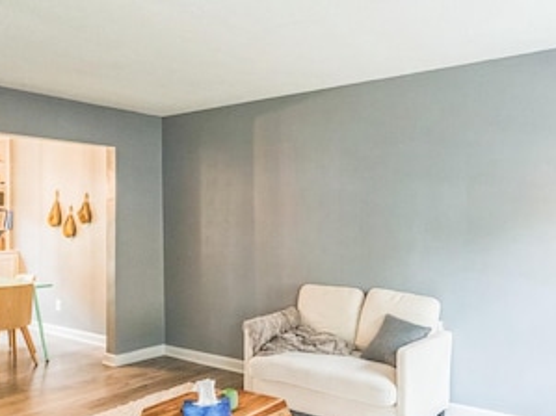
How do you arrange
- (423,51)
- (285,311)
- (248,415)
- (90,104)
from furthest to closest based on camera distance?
(90,104) → (285,311) → (423,51) → (248,415)

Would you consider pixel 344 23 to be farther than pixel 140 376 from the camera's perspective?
No

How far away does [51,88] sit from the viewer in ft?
15.2

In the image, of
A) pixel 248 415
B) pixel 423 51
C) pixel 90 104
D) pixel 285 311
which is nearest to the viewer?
pixel 248 415

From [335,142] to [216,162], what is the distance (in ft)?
4.54

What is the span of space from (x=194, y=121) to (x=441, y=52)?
9.12 feet

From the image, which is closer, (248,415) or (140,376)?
(248,415)

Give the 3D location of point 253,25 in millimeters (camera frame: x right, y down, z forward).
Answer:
(-127, -1038, 3073)

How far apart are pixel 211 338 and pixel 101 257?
173 cm

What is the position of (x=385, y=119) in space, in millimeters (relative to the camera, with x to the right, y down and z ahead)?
(861, -693, 4184)

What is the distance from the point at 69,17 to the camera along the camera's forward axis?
3.02 metres

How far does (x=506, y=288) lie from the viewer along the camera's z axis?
355 centimetres

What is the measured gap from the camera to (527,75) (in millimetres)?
3503

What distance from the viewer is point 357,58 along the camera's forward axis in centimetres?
370

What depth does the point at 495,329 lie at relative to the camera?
11.8 ft

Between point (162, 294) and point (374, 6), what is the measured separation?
3980 millimetres

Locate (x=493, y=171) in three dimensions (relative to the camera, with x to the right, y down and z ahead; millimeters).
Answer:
(1505, -250, 3631)

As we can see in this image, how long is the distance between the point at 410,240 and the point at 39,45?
9.38 feet

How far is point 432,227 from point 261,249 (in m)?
1.69

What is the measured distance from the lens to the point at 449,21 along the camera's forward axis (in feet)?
9.71

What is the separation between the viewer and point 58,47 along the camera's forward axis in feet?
11.6

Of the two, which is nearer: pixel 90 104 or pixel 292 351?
pixel 292 351

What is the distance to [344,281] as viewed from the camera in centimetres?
438
